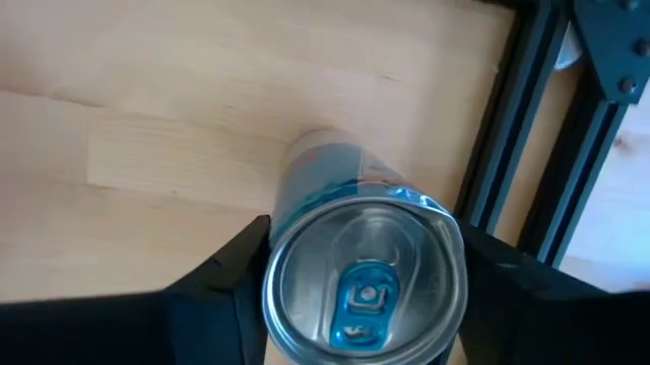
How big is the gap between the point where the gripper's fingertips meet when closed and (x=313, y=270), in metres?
0.032

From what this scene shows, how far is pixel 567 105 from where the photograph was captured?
0.208 metres

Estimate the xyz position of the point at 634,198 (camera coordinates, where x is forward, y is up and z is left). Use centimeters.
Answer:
(22.5, -1.1, -21.5)

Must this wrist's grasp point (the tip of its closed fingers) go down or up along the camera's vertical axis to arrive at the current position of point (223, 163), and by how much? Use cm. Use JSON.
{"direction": "up", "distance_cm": 3.0}

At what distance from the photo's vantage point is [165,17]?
0.589 feet

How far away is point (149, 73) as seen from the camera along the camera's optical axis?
18.6 centimetres

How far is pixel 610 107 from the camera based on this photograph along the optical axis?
200 mm

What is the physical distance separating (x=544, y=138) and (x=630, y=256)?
0.387 ft

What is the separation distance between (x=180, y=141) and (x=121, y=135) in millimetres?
34

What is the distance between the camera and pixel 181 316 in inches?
1.91

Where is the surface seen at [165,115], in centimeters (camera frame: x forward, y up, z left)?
(19.3, 4.0, 9.3)

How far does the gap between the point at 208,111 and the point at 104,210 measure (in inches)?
3.63

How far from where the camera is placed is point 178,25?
18.1 cm

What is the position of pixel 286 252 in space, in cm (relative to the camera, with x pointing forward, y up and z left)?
(7.8, -1.7, 0.8)

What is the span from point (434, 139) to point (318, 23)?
100mm

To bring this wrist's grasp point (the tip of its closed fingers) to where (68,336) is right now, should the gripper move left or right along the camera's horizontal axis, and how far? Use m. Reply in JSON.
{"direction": "left", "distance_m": 0.038}

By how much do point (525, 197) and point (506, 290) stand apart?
18.1 centimetres

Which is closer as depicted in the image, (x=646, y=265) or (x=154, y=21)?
(x=154, y=21)

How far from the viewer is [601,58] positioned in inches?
7.35

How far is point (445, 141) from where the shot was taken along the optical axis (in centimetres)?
21.2

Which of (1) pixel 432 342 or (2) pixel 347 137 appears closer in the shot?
(1) pixel 432 342

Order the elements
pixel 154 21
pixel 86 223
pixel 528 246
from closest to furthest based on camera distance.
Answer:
1. pixel 154 21
2. pixel 86 223
3. pixel 528 246

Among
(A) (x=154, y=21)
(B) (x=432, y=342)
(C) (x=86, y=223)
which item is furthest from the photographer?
(C) (x=86, y=223)

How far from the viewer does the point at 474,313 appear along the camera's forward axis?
0.084m

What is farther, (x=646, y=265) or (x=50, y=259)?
(x=646, y=265)

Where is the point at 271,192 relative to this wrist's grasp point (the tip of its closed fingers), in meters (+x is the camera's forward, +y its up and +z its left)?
(0.102, 0.013, 0.043)
